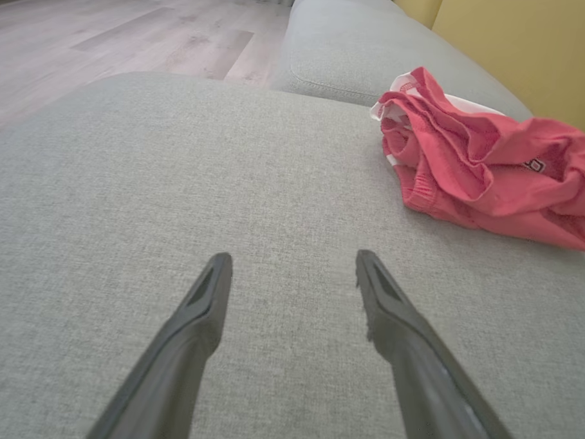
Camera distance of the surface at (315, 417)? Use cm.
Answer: 13.6
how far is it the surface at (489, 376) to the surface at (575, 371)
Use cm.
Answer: 5.5
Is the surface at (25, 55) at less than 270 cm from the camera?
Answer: Yes
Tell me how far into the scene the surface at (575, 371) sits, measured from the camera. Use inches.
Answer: 6.5
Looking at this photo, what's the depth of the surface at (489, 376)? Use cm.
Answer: 15.7
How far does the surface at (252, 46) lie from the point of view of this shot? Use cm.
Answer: 190.5
